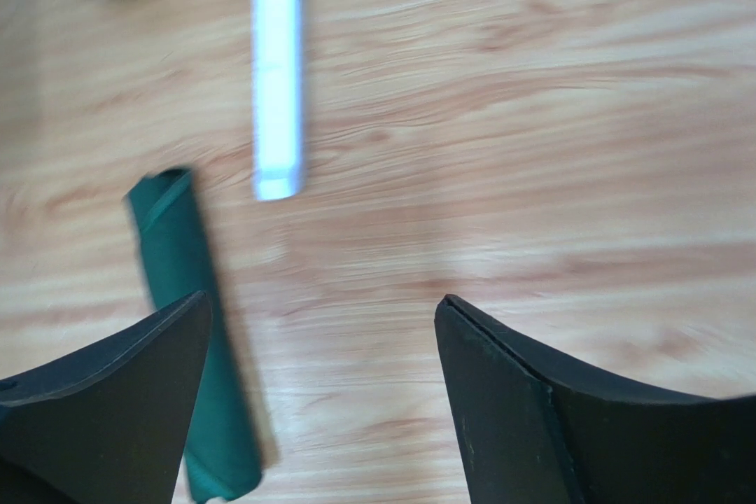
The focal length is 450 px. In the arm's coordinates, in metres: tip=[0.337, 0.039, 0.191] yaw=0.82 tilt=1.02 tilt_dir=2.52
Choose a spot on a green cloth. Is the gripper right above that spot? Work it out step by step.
Green cloth: pixel (224, 466)
Where the gripper would land: (375, 305)
Gap right in the image ≈ -0.109 m
Gap up in the image ≈ -0.113 m
Image right, in the arm's axes = (cos(yaw), sin(yaw)) = (cos(0.82), sin(0.82)) = (0.682, 0.731)
Image up, in the arm's axes = (-sin(yaw), cos(yaw)) = (-0.731, 0.682)
Move = gap right × image right + gap up × image up = -0.109 × (0.682, 0.731) + (-0.113) × (-0.731, 0.682) = (0.008, -0.157) m
Goal = tip + move = (0.337, 0.039) + (0.008, -0.157) = (0.345, -0.118) m
Distance to move = √(0.008² + (-0.157)²) = 0.157 m
Lined up (within 0.02 m)? 0.157 ≥ 0.02, so no
